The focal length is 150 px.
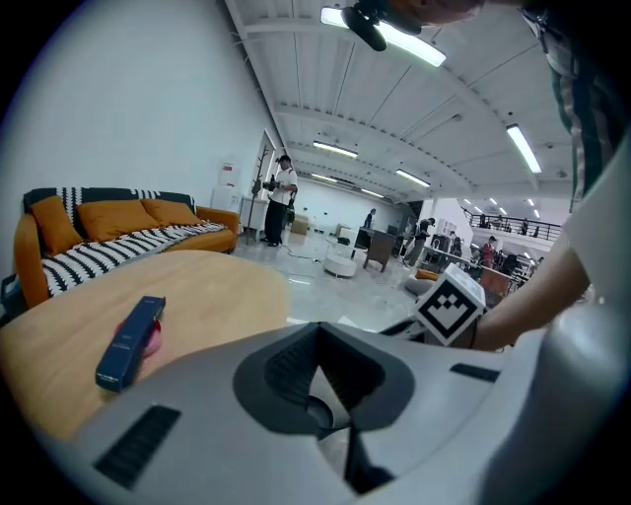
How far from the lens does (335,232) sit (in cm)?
516.9

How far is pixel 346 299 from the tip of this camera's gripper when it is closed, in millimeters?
1415

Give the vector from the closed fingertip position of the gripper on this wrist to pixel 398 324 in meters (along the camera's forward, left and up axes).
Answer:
(0.128, -0.146, -0.080)

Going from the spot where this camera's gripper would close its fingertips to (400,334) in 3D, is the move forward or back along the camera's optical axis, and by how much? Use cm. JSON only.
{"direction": "forward", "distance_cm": 7.9}

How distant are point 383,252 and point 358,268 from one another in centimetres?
60.2

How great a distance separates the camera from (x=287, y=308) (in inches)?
13.72

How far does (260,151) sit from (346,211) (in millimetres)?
3314

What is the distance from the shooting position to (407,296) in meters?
1.850

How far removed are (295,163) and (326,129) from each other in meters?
2.045

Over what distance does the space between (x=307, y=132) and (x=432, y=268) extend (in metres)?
5.746

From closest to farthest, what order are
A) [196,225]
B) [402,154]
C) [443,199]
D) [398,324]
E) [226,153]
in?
[398,324], [196,225], [226,153], [402,154], [443,199]

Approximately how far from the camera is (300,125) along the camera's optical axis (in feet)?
9.786

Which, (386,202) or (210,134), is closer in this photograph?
(210,134)

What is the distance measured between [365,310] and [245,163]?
302.0 centimetres

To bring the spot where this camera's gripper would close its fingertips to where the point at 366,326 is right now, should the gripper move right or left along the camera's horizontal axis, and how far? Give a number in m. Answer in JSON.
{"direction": "right", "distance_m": 0.387}

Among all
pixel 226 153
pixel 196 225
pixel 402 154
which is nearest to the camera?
pixel 196 225

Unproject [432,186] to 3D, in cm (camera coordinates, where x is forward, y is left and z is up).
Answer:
(409.4, -401.2, 224.8)

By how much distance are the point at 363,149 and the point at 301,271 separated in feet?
12.225

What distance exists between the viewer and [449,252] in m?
4.150

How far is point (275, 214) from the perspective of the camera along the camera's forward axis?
8.410 ft

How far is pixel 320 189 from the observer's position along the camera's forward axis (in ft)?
16.125

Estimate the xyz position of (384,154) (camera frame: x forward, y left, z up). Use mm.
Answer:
(3361, -1841, 2627)

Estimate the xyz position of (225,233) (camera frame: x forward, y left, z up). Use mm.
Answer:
(1333, 882, 189)

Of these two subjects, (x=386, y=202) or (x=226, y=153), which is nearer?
(x=226, y=153)

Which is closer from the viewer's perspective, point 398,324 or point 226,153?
point 398,324

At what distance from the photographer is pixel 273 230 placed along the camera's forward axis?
8.656 feet

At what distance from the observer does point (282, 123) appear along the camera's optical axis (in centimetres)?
294.1
